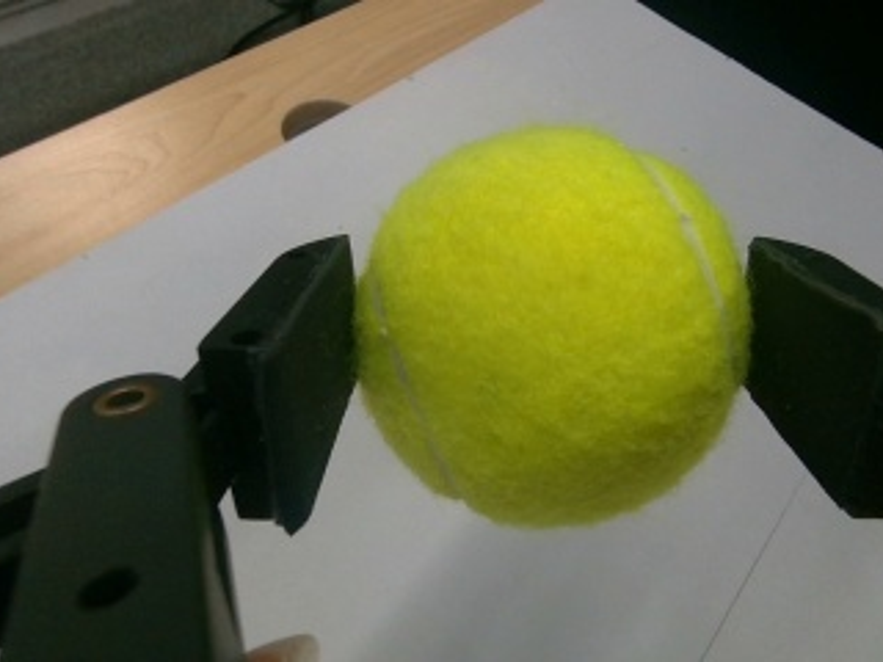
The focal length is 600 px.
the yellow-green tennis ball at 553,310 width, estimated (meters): 0.05
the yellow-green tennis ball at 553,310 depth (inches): 3
